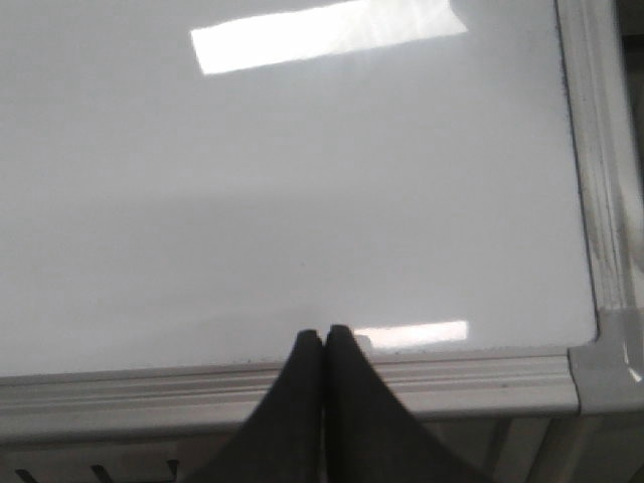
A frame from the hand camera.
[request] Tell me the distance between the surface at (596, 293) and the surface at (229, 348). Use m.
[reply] The distance is about 0.133 meters.
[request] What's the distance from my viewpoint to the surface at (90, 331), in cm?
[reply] Around 18.6 centimeters.
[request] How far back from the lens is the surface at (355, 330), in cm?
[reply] Roughly 18.2 centimeters from the viewpoint.
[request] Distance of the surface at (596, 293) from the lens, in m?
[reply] 0.176 meters, roughly.
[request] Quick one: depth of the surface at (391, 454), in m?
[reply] 0.067 meters, roughly.
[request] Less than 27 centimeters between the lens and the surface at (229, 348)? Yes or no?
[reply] yes
